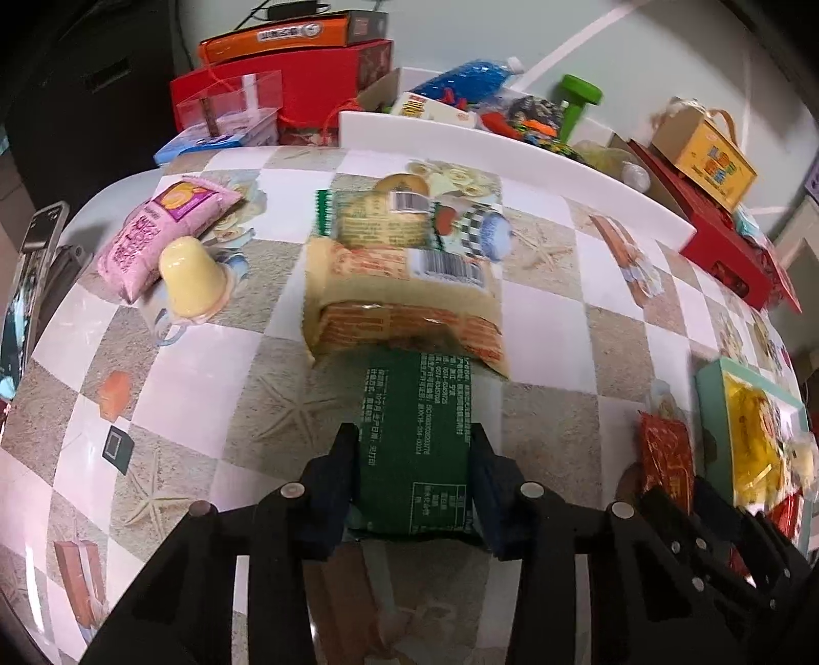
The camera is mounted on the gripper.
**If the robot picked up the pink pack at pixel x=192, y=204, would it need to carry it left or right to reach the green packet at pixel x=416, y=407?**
right

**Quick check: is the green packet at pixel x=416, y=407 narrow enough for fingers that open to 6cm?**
yes

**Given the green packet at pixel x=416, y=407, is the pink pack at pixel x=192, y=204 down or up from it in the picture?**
up

